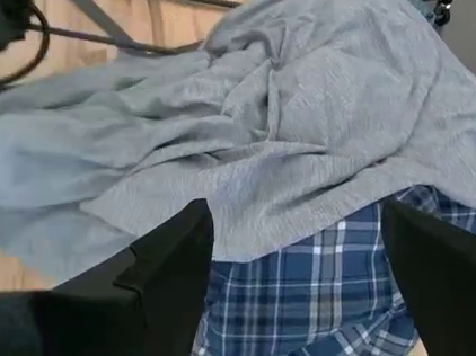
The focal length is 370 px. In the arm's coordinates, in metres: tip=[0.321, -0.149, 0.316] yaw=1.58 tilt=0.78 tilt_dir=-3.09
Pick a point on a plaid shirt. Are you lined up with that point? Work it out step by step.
Plaid shirt: pixel (308, 301)
Going straight down, the gripper lands at: (288, 275)
Offset right in the image: about 0.015 m
Offset up in the image: about -0.017 m
Image right, in the arm's axes = (cos(yaw), sin(yaw)) = (cos(1.58), sin(1.58)) = (-0.009, 1.000)
Image up, in the arm's axes = (-sin(yaw), cos(yaw)) = (-1.000, -0.009)
Move = offset right * image right + offset up * image up = 0.015 * (-0.009, 1.000) + (-0.017) * (-1.000, -0.009) = (0.017, 0.015) m
New position = tip + move = (0.321, -0.149) + (0.017, 0.015) = (0.338, -0.134) m
Distance to move = sqrt(0.017^2 + 0.015^2) = 0.023 m
Lined up (within 0.02 m)? 0.023 >= 0.02, so no
